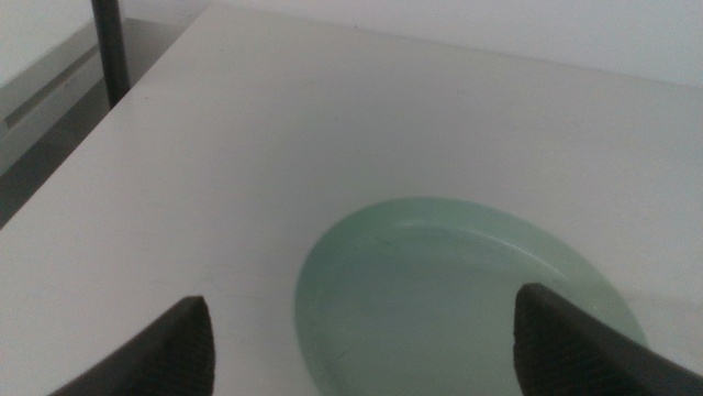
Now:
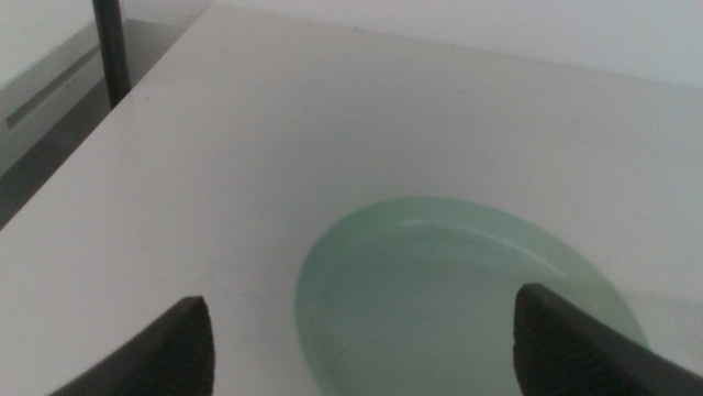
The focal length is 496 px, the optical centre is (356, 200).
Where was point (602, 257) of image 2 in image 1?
[603, 258]
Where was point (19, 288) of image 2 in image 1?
[18, 289]
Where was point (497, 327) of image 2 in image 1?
[497, 328]
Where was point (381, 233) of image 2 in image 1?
[381, 234]
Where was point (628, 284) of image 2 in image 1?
[629, 284]
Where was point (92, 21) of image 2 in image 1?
[91, 20]
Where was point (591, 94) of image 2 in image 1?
[591, 93]
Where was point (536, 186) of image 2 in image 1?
[536, 186]
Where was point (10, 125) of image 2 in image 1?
[9, 125]
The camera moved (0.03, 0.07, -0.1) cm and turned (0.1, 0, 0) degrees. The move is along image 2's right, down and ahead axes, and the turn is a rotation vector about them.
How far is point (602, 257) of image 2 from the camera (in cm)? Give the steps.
Same point in image 1: (603, 258)
Lens distortion: small
Without the rotation = (603, 258) rotated by (-0.1, 0, 0) degrees = (603, 259)
Shift in y = 259 - 257 = 2 px, too small to triangulate
Estimated depth: about 33.1 cm
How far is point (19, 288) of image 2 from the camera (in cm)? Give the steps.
Same point in image 1: (18, 289)
Lens distortion: small
Without the rotation = (18, 289) rotated by (-0.1, 0, 0) degrees = (18, 290)
Shift in y = 290 - 288 = 2 px, too small to triangulate
Estimated depth: about 25.5 cm
